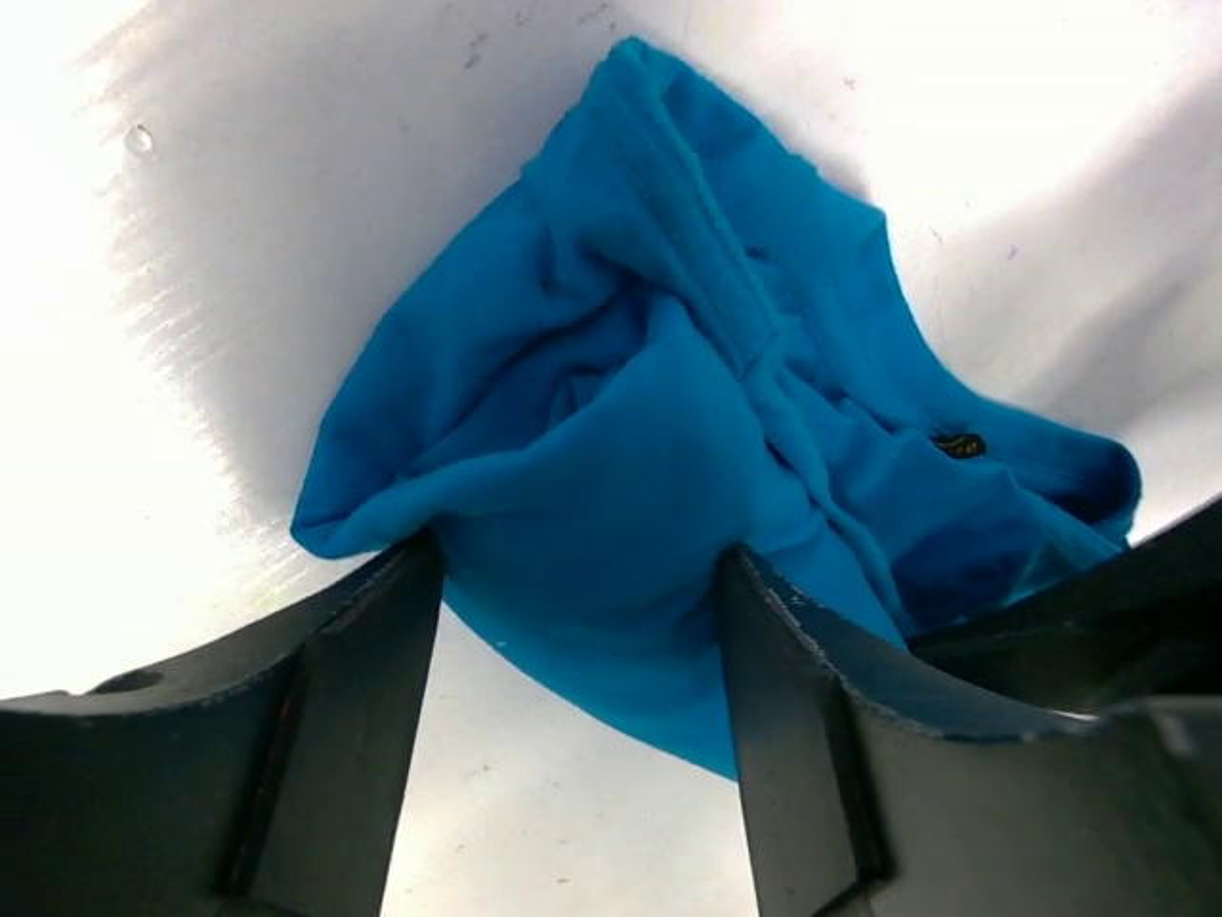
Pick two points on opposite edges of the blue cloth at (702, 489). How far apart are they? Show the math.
True span ≈ 11.8 cm
Opposite edges: (538, 681), (894, 267)
Apparent span = √((894 − 538)² + (681 − 267)²) = 546 px
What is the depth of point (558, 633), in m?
0.148
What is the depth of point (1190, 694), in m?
0.180
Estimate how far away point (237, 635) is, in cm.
9.1
